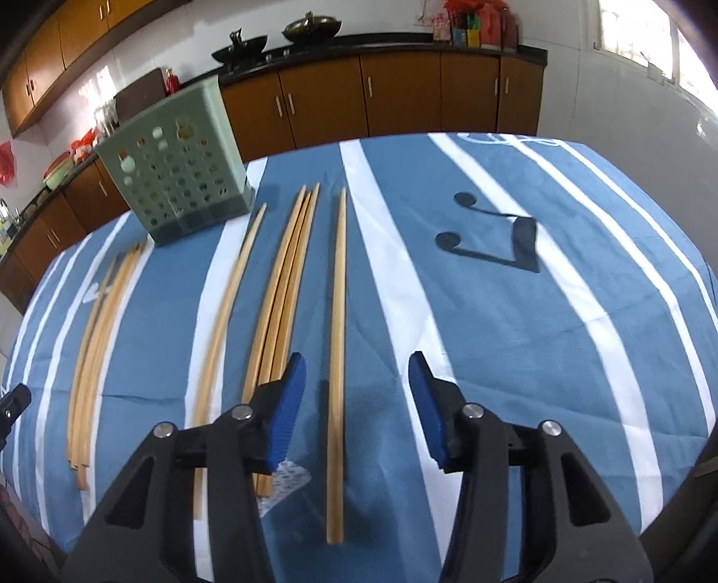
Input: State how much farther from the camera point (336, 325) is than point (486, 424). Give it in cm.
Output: Around 9.5 cm, I think.
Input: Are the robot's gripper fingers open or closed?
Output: Open
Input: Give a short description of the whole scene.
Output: A table covered with a blue and white striped cloth stands in a kitchen, with several wooden sticks and a pale green basket with holes on it. Two dark gripper fingers with blue pads reach in from the bottom of the view. Brown cabinets and a dark counter holding pans line the background.
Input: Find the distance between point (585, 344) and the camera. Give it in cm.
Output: About 13.1 cm from the camera.
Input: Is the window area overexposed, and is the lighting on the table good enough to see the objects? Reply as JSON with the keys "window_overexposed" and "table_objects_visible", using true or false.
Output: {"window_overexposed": true, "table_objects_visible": true}
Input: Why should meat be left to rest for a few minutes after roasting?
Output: Resting lets the juices settle back into the meat so that fewer run out when it is cut.
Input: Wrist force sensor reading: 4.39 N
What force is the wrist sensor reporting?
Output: The wrist sensor is reporting a force of 4.39 N.
